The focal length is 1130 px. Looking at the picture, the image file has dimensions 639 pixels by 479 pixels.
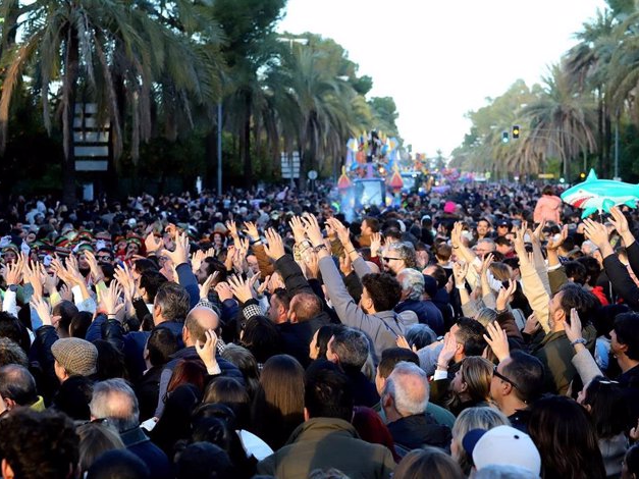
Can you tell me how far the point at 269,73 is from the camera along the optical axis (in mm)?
43138

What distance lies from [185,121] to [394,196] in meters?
18.1

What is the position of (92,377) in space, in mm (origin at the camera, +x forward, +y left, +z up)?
(6318, 1269, -771)

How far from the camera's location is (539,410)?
15.5ft

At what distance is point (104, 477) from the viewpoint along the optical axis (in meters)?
4.03

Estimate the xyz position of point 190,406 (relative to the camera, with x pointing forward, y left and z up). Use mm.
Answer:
(5532, 632, -814)

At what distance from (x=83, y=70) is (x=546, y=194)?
12574mm

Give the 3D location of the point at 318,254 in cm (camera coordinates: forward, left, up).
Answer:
(786, 1, -10)

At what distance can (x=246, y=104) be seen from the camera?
144 ft

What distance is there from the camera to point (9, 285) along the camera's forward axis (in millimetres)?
9534

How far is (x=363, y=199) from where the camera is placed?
4086cm

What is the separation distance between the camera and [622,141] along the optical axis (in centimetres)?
6304

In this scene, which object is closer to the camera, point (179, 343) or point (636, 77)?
point (179, 343)

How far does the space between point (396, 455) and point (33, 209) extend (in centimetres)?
2649

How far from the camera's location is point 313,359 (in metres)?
6.68

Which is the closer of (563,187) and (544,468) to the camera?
(544,468)

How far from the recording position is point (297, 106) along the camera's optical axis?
45.8 metres

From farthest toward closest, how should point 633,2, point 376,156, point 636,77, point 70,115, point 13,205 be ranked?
point 376,156 → point 633,2 → point 636,77 → point 13,205 → point 70,115

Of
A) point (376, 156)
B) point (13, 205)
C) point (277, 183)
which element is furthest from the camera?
point (277, 183)

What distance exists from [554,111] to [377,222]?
6183cm

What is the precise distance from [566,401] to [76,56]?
22704mm

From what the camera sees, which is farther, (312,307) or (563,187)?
(563,187)

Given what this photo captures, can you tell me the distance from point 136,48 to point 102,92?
1355 millimetres
